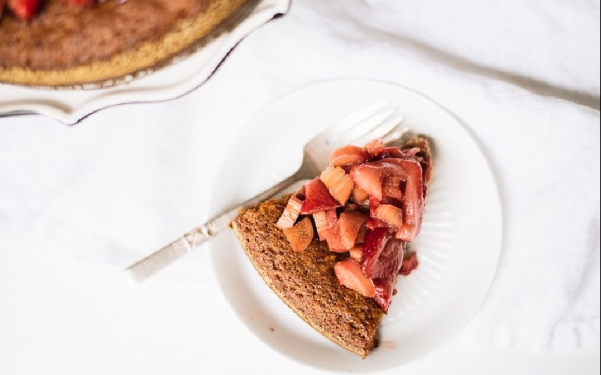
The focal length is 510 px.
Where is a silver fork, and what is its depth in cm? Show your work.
Pixel: (309, 169)
Opposite edges: (132, 277), (395, 108)
Size in the image = sqrt((395 - 132)^2 + (277 - 108)^2) = 313 px
True size ≈ 17.7 cm
Depth = focal length * true size / size in the image = 510 * 17.7 / 313 = 28.8 cm
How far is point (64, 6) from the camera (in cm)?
22.8
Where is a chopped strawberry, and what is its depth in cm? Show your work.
Pixel: (374, 248)
Opposite edges: (365, 274), (381, 227)
Size in the image = sqrt((381 - 365)^2 + (274 - 227)^2) = 50 px
True size ≈ 2.6 cm
Depth = focal length * true size / size in the image = 510 * 2.6 / 50 = 26.5 cm
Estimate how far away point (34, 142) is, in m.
0.297
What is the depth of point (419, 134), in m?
0.291
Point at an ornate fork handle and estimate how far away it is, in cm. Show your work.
Pixel: (200, 235)
Opposite edges: (131, 276), (300, 174)
Size in the image = sqrt((300 - 131)^2 + (276 - 174)^2) = 197 px
True size ≈ 11.0 cm
Depth = focal length * true size / size in the image = 510 * 11.0 / 197 = 28.5 cm
